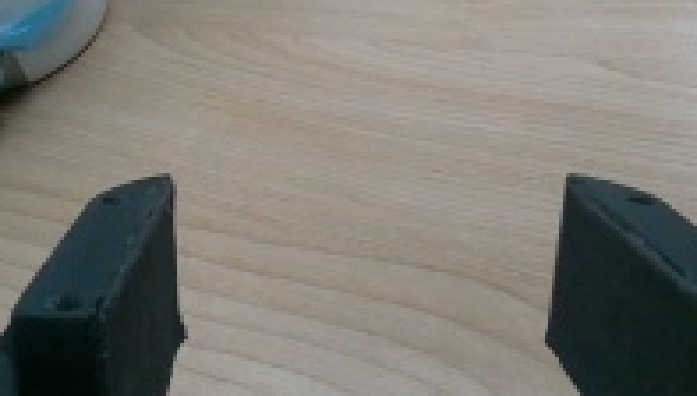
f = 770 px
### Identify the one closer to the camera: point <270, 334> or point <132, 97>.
point <270, 334>

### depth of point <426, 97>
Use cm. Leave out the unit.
26.7

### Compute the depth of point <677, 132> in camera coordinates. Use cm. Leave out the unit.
23.3

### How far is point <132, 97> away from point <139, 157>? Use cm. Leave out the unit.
3.9

